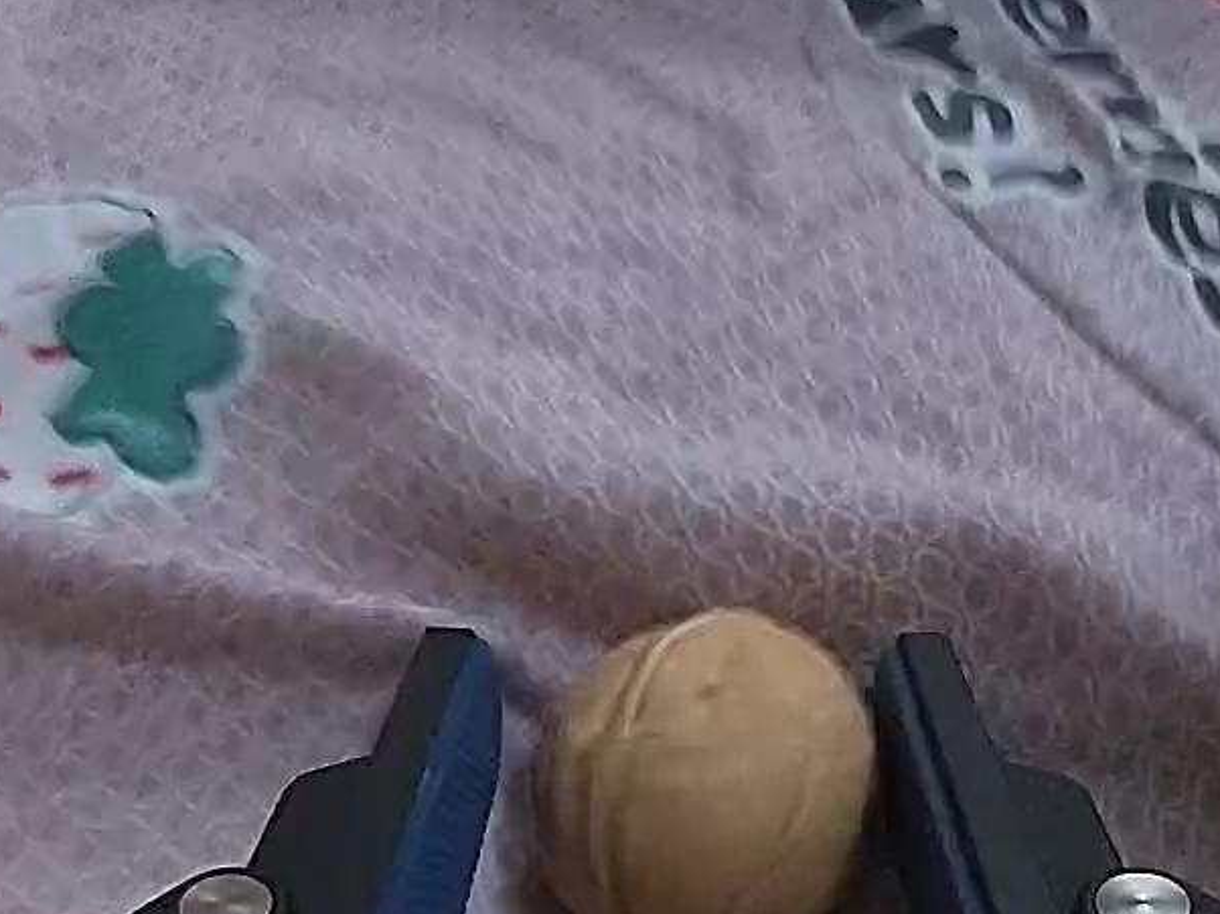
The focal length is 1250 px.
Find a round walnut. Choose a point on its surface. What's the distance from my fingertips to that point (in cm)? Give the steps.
Where the fingertips would meet: pixel (695, 668), depth ≈ 13.1 cm
Round walnut: pixel (712, 758), depth ≈ 10.3 cm
Forward = object depth - fingertip depth = 10.3 - 13.1 = -2.8 cm
Right of the fingertips ≈ 0.1 cm
Down from the fingertips ≈ 0.1 cm
Distance = sqrt(forward^2 + right^2 + down^2) = sqrt((-2.8)^2 + 0.1^2 + 0.1^2) = 2.8 cm
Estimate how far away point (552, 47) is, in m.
0.20
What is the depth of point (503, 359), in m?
0.15
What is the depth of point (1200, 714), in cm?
12.2
